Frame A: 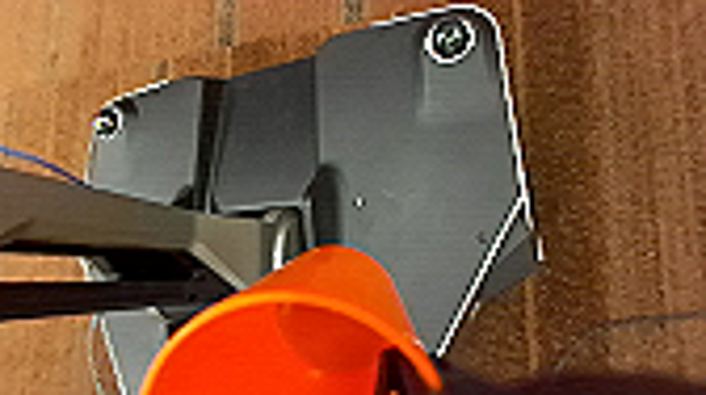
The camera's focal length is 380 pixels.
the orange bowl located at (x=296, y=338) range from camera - 154 millimeters
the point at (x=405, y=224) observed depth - 433 millimeters
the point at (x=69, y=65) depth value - 1077 millimeters
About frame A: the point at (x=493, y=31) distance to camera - 439 millimeters
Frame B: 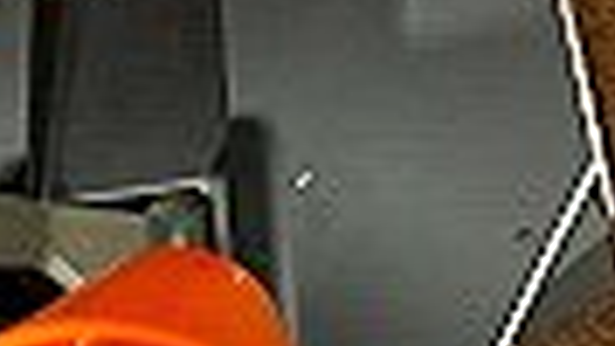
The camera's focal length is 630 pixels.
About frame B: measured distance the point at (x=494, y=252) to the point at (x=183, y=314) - 319 millimeters
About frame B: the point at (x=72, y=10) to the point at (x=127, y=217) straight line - 311 millimeters
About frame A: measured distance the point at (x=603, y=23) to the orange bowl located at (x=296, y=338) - 767 millimeters
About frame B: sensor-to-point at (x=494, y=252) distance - 415 millimeters
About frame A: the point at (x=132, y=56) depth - 997 millimeters
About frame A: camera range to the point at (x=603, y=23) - 655 millimeters
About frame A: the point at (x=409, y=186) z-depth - 440 millimeters
